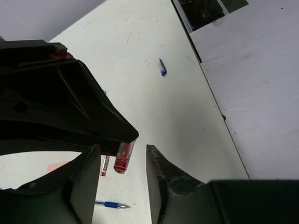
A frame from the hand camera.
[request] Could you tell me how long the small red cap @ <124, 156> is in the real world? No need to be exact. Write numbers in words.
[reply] two centimetres
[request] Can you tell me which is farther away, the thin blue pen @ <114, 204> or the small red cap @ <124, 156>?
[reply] the thin blue pen
